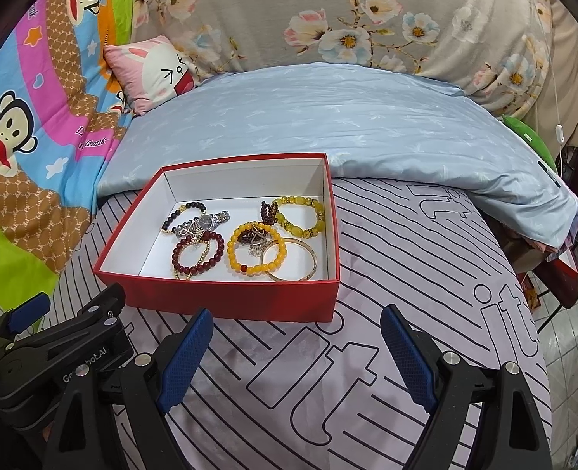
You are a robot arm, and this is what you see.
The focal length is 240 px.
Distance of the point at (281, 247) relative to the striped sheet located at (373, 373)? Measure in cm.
About 15.6 cm
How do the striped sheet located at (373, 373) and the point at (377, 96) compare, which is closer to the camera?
The striped sheet located at (373, 373)
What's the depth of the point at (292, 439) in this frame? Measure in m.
About 0.134 m
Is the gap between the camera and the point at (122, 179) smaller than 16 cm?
No
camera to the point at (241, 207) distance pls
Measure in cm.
About 32.0 cm
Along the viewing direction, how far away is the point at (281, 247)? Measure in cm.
About 25.5 cm
